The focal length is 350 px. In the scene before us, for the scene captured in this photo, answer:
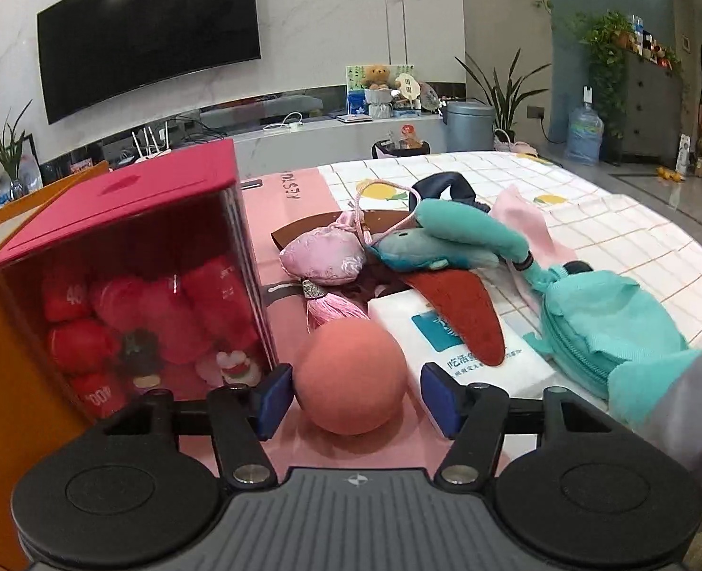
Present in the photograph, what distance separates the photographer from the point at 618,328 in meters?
0.152

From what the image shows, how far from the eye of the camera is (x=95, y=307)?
0.122 metres

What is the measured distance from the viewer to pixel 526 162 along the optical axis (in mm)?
508

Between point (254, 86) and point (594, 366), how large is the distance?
5.971 ft

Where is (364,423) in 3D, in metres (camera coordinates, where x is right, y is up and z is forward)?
(0.006, -0.056, 0.138)

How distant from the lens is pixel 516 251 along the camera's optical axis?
0.214m

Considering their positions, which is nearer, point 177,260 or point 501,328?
point 177,260

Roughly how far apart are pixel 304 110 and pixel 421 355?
1.795 m

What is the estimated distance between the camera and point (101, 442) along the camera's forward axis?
59mm

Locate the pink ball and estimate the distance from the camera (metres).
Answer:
[351, 376], 0.134 metres

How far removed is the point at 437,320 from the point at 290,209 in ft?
0.801

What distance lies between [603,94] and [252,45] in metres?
2.340

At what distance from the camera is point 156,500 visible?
0.048 meters

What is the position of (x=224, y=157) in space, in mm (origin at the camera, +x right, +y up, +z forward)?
(-56, 57, 143)

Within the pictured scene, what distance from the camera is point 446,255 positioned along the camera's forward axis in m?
0.221

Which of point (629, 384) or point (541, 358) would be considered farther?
point (541, 358)

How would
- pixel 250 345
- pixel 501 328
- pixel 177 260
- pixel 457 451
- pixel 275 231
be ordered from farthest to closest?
pixel 275 231
pixel 501 328
pixel 250 345
pixel 177 260
pixel 457 451

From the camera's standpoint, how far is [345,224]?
0.274 metres

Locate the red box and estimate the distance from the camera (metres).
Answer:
(133, 274), 0.122 metres
